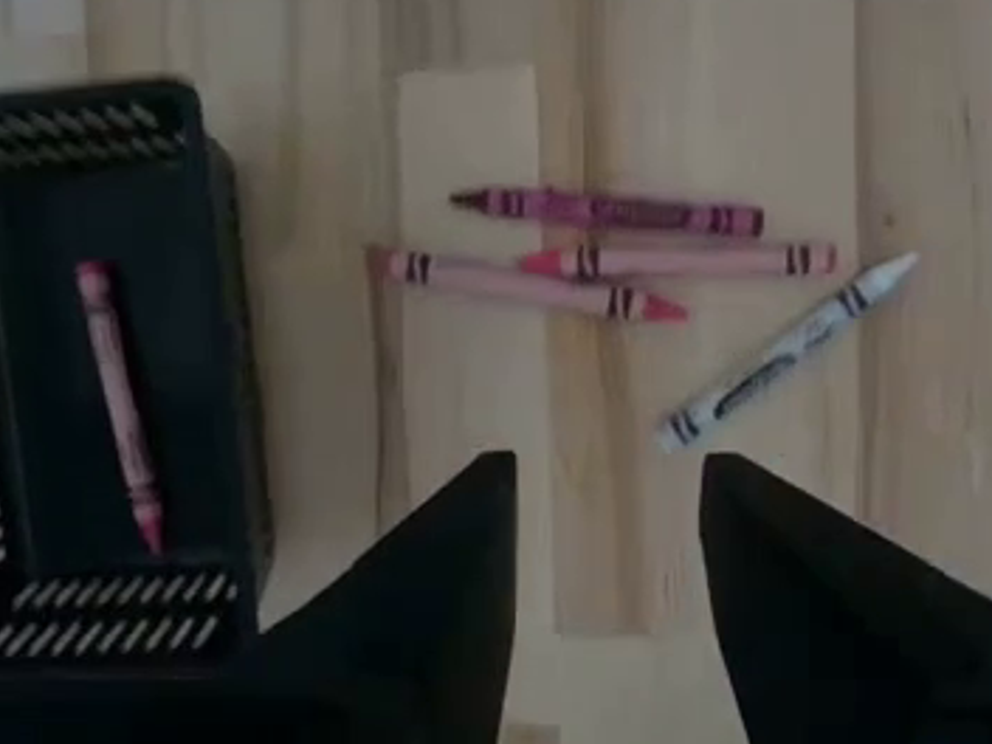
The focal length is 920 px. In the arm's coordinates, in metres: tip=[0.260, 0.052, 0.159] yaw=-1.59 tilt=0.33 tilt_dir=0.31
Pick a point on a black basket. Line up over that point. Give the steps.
Black basket: pixel (35, 373)
Where the gripper would land: (642, 381)
Gap right in the picture: about -0.192 m
Gap up in the picture: about 0.003 m
Picture right, in the arm's axes = (cos(yaw), sin(yaw)) = (cos(-1.59), sin(-1.59)) = (-0.019, -1.000)
Picture up, in the arm's axes = (-sin(yaw), cos(yaw)) = (1.000, -0.019)
Move = gap right * picture right + gap up * picture up = -0.192 * (-0.019, -1.000) + 0.003 * (1.000, -0.019) = (0.007, 0.192) m
Target = tip + move = (0.260, 0.052) + (0.007, 0.192) = (0.267, 0.244) m
Distance to move = sqrt(0.007^2 + 0.192^2) = 0.192 m
Already lined up (within 0.02 m)? 0.192 >= 0.02, so no
